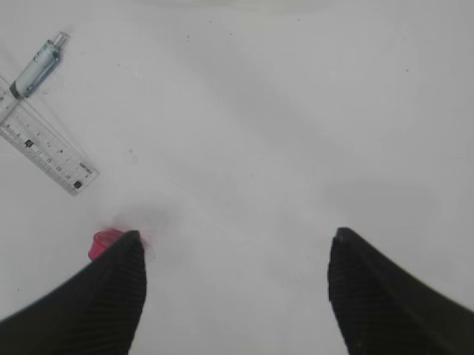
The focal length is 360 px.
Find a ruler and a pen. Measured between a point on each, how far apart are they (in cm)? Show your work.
Ruler: at (24, 129), depth ≈ 30.1 cm
Pen: at (43, 62), depth ≈ 28.9 cm
Gap in the image plane ≈ 5.7 cm
Depth gap = 30.1 − 28.9 = 1.2 cm
Distance = √(gap in the image plane² + depth gap²) = √(5.7² + 1.2²) = 5.8 cm
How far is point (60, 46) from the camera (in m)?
0.29
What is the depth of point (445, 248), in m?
0.33
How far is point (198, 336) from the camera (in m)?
0.34
